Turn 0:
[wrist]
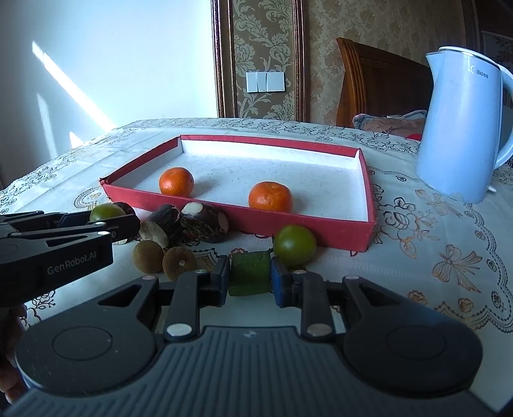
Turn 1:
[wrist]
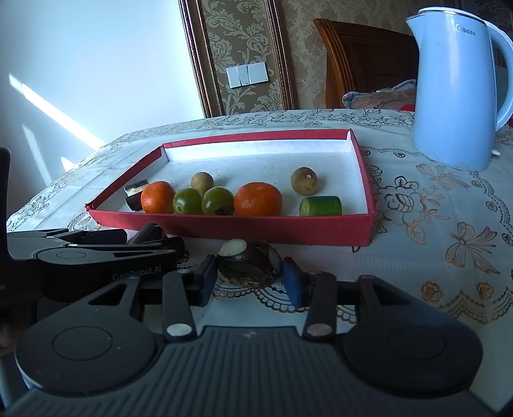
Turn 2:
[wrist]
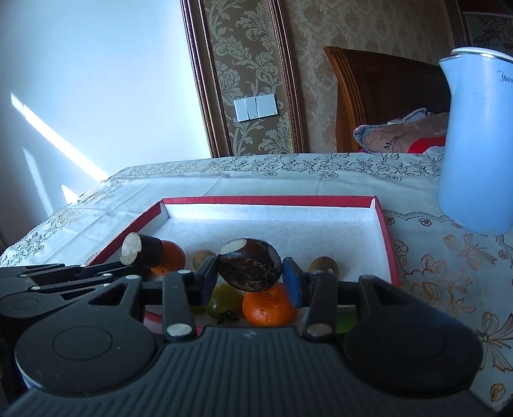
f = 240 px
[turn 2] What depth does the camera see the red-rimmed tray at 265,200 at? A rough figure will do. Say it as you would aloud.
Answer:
Twelve inches
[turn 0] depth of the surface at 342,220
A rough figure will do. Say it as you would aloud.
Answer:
Seven inches
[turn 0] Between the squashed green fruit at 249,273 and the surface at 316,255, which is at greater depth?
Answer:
The surface at 316,255
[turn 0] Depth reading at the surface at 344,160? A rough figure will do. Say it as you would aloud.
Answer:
Thirteen inches
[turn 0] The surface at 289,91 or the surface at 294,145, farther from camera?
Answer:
The surface at 289,91
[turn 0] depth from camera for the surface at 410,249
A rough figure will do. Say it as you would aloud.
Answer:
Eight inches
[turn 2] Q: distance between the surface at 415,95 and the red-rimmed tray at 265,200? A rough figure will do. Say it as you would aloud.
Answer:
Fifty-nine inches
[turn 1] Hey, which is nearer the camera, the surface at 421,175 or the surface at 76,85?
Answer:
The surface at 421,175
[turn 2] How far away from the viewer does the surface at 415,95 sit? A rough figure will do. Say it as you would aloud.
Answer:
Forty-five inches
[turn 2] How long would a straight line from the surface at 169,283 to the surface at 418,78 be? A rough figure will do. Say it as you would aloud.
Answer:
Seventy-two inches
